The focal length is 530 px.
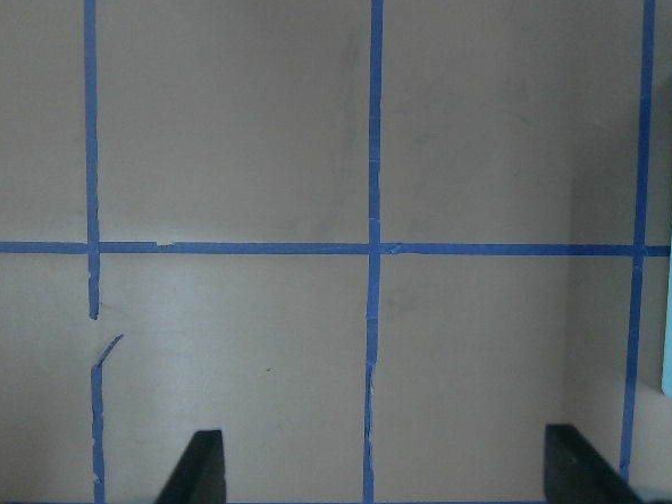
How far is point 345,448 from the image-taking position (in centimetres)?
48.5

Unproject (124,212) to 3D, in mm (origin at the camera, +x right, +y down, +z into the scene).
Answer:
(-185, -34, 463)

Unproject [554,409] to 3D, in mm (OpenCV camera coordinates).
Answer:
(201, 144, 483)

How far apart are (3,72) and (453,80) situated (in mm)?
385

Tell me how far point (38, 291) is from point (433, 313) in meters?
0.351

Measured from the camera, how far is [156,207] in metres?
0.463

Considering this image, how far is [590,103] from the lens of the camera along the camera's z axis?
0.458 metres

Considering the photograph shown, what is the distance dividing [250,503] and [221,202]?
0.277m

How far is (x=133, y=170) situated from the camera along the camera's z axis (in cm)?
45.9

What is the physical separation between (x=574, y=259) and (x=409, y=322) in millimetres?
159

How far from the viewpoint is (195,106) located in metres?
0.455

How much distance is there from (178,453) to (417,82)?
394 millimetres

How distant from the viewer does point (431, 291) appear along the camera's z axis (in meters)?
0.472

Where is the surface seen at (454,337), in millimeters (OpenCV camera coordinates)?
(107, 77, 476)

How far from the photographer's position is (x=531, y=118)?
0.459 metres

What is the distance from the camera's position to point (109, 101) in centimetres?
45.4

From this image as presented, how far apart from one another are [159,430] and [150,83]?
308 millimetres

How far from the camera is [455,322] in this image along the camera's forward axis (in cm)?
47.5
